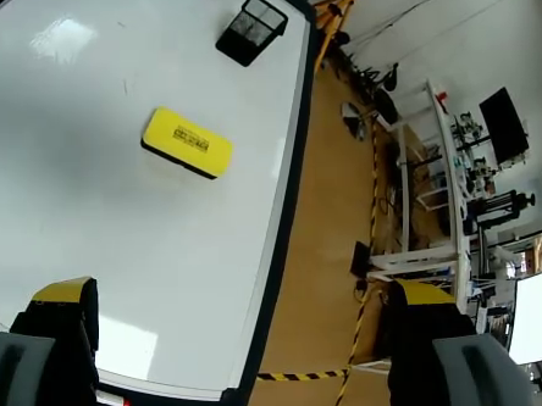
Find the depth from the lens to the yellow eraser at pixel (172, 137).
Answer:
about 29.3 cm
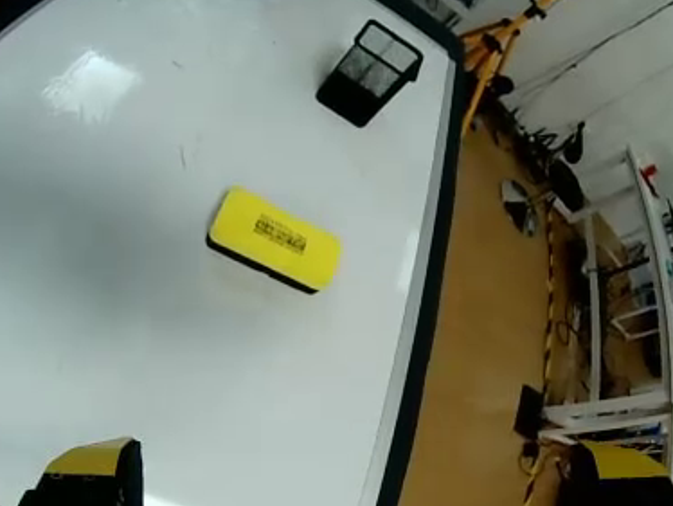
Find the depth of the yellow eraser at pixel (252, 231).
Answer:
about 29.3 cm
